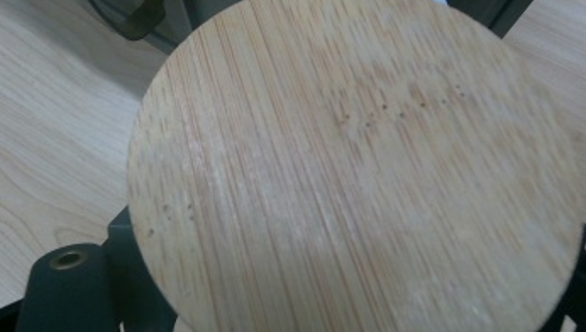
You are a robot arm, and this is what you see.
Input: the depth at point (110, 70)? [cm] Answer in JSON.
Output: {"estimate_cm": 23.8}
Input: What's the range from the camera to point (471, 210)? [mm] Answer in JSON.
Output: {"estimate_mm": 61}
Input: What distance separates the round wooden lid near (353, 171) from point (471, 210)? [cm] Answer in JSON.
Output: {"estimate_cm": 2.1}
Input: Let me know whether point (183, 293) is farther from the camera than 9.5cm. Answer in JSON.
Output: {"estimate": false}
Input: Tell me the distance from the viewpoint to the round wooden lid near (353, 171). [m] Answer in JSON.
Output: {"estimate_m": 0.064}
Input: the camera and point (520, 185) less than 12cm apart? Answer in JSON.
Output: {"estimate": true}
